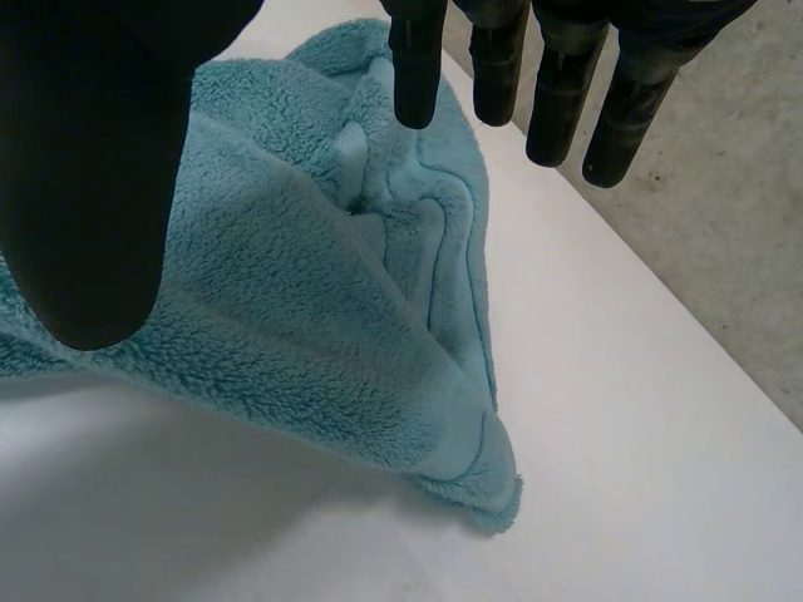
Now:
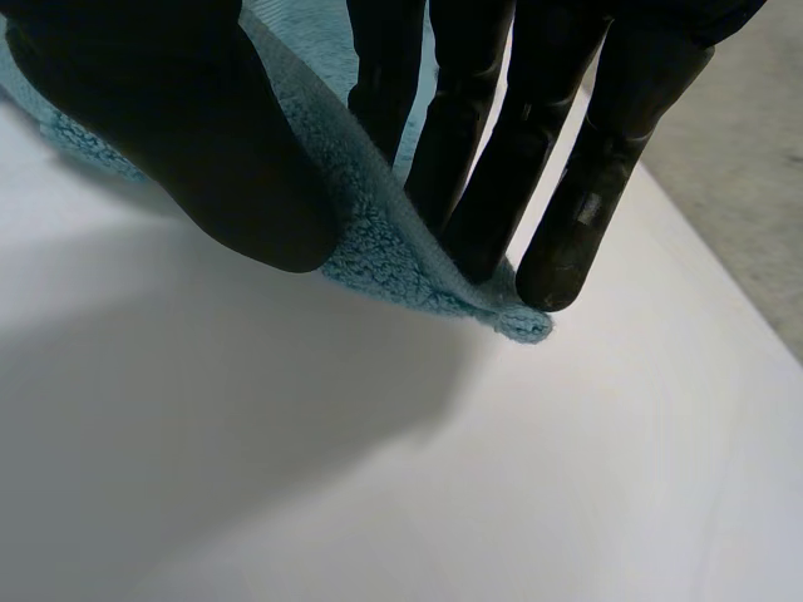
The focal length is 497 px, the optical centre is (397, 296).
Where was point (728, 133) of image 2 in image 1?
[747, 266]
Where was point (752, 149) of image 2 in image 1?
[771, 281]
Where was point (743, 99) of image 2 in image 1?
[758, 238]
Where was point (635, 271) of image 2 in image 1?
[687, 422]
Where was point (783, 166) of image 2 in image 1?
[801, 296]
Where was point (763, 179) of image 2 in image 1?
[784, 307]
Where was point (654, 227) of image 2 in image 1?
[692, 361]
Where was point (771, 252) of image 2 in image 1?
[798, 370]
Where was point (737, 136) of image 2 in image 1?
[756, 268]
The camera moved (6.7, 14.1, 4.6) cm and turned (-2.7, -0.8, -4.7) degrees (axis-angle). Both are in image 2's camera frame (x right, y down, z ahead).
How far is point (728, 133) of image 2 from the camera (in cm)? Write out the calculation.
Match in image 1: (747, 266)
Lens distortion: small
Corrected for the turn = (747, 266) rotated by (2.7, 0.8, 4.7) degrees = (761, 272)
Shift in y = 272 - 133 = 139 px
Pixels from centre = 272 - 296 = -24 px
Depth = (focal length * move down - pixels from centre * move ahead) / shift = (497 * 14.1 - (-24) * 4.6) / 139 = (7007.7 - (-110.4)) / 139 = 7118.1 / 139 = 51.2 cm
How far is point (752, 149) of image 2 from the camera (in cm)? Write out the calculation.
Match in image 1: (771, 281)
Lens distortion: small
Corrected for the turn = (771, 281) rotated by (2.7, 0.8, 4.7) degrees = (783, 289)
Shift in y = 289 - 149 = 140 px
Pixels from centre = 289 - 296 = -7 px
Depth = (focal length * move down - pixels from centre * move ahead) / shift = (497 * 14.1 - (-7) * 4.6) / 140 = (7007.7 - (-32.2)) / 140 = 7039.9 / 140 = 50.3 cm
